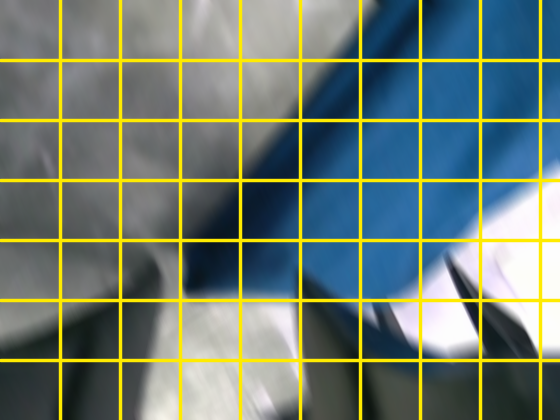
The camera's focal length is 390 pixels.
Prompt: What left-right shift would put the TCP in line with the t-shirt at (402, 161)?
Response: Right by 7.3 cm.

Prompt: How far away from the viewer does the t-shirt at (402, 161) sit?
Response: About 16.3 cm.

